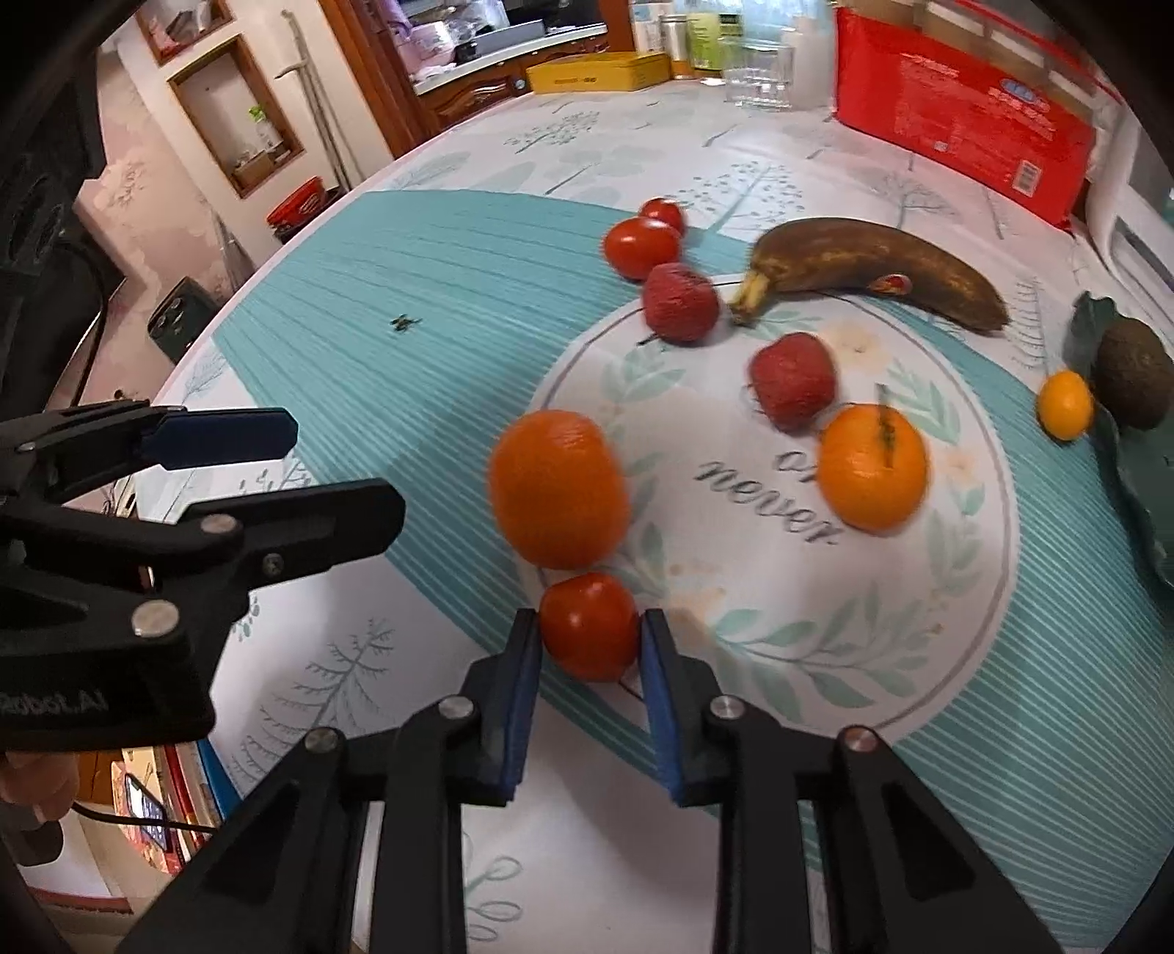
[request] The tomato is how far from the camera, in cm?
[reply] 11 cm
